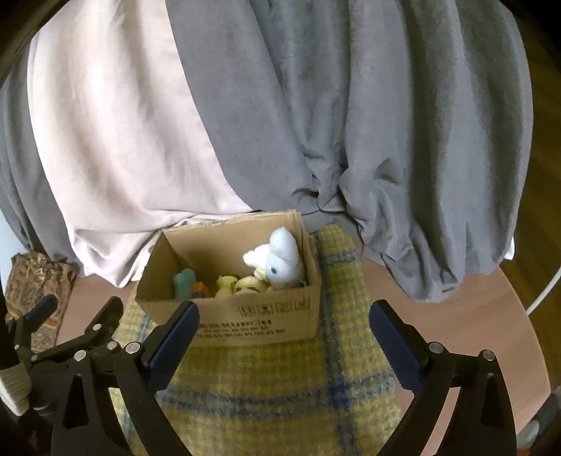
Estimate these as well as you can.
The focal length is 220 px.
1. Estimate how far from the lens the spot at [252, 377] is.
approximately 28.0cm
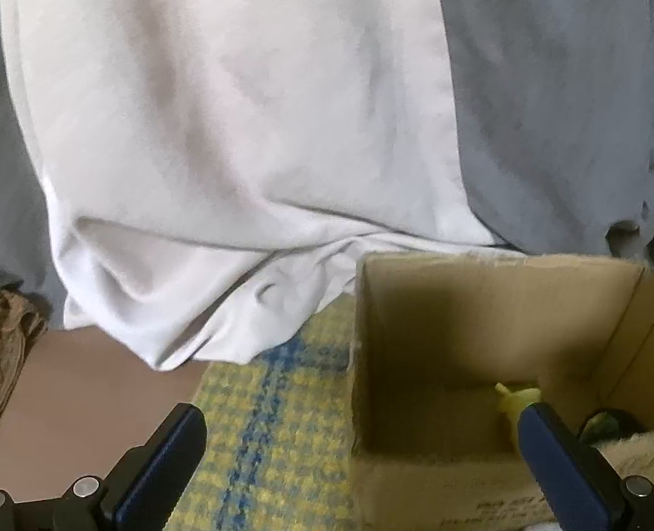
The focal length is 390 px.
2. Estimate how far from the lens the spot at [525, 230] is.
approximately 37.0cm
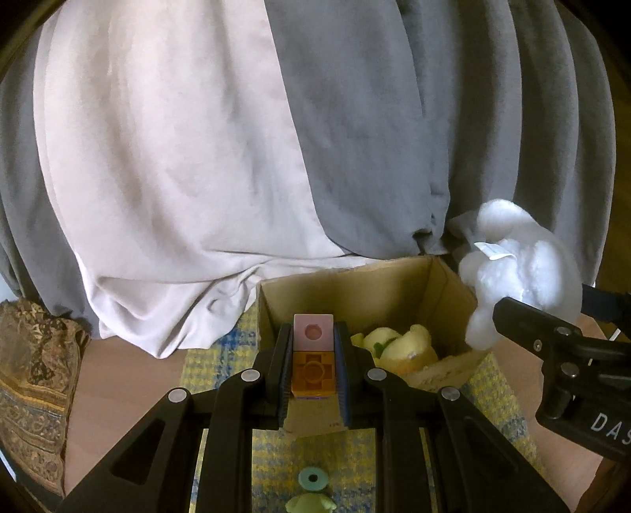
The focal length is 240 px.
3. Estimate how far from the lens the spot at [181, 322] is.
approximately 36.9cm
